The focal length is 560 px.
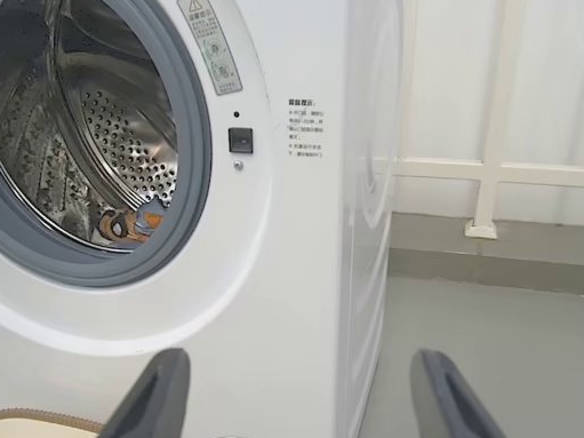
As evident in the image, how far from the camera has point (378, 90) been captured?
565mm

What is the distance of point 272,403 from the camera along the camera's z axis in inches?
20.86

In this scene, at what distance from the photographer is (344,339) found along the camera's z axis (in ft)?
1.67

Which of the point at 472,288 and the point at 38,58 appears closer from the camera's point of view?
the point at 38,58

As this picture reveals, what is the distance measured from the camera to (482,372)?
0.87 m

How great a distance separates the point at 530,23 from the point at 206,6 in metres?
0.83

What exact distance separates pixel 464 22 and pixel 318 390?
2.691 feet

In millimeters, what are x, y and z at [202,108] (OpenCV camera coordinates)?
(-73, -90, 468)

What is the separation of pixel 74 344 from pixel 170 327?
11.9cm

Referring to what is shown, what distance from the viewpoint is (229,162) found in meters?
0.48

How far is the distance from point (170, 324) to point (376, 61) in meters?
0.32

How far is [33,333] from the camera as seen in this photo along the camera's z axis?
59.7cm

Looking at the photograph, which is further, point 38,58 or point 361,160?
point 38,58

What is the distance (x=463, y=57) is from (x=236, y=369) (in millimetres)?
813

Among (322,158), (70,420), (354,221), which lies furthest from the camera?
(70,420)

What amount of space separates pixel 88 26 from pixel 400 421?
2.169ft

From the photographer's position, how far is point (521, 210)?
4.053 feet

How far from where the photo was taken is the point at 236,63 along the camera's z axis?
17.48 inches

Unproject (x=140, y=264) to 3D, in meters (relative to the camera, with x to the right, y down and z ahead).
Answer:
(-0.147, 0.045, 0.541)

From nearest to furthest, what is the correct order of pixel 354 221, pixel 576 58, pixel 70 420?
pixel 354 221 < pixel 70 420 < pixel 576 58

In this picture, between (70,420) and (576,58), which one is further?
(576,58)

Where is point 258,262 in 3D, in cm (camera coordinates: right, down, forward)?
(-2.8, 3.8, 48.0)

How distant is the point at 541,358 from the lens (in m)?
0.90
